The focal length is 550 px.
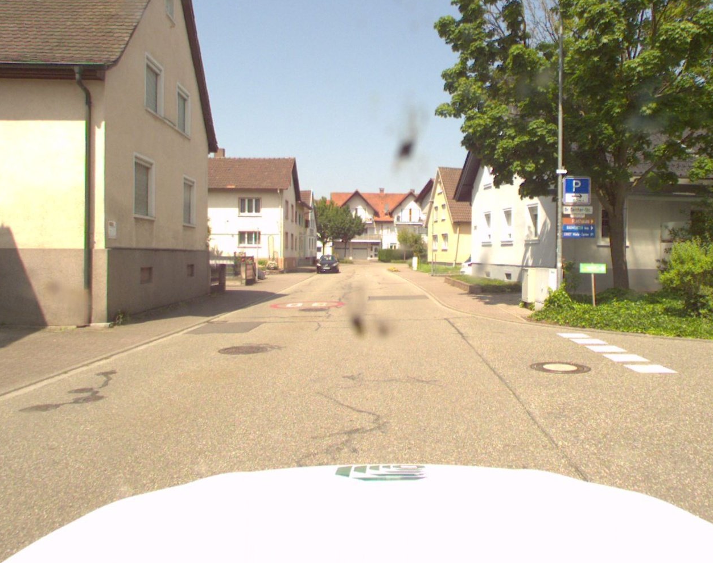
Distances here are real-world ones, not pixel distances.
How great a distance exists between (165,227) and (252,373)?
9489 mm

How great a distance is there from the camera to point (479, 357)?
317 inches

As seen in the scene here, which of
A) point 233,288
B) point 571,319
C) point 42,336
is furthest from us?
point 233,288

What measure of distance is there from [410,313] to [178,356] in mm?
6929

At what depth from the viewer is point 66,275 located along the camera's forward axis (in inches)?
463

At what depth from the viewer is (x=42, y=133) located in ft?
38.1

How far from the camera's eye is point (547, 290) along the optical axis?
43.7ft

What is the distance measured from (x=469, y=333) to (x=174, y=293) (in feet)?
30.7

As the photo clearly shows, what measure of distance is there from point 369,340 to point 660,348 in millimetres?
4762

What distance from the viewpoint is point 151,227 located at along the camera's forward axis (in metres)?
14.5

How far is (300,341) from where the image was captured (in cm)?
1003

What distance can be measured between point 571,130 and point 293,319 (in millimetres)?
8092

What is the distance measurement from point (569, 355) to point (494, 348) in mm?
1150

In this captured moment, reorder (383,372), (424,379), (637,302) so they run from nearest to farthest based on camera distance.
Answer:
(424,379)
(383,372)
(637,302)

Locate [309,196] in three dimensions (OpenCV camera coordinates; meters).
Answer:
(-5.42, -10.17, 66.09)

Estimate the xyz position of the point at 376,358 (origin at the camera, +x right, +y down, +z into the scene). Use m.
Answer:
(0.32, 1.11, 8.19)

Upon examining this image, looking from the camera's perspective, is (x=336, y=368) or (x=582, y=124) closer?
(x=336, y=368)

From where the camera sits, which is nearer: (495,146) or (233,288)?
(495,146)

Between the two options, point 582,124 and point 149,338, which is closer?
point 149,338

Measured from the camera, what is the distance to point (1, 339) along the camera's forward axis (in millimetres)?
10131

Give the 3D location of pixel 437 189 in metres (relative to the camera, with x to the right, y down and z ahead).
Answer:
(8.03, -8.99, 53.38)

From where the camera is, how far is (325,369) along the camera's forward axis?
24.6ft

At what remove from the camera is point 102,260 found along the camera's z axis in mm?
11771
